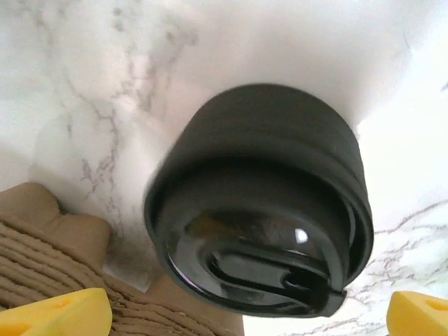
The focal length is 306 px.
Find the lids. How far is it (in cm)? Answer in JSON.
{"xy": [259, 208], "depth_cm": 9.0}
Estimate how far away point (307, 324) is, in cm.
23.9
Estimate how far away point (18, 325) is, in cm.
7.1
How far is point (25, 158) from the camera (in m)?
0.18
